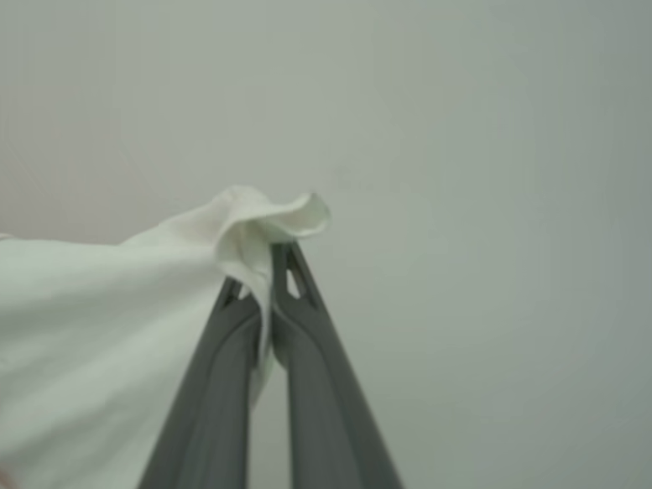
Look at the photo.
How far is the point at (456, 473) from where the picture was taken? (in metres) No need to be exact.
Approx. 0.40 m.
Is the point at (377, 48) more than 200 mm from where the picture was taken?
Yes.
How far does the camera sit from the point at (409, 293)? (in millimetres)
Approx. 350 mm.
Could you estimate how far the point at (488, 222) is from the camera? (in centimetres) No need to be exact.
Approx. 34 cm.
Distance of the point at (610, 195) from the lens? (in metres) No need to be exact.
Approx. 0.35 m.
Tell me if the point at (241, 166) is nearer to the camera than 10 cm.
No.
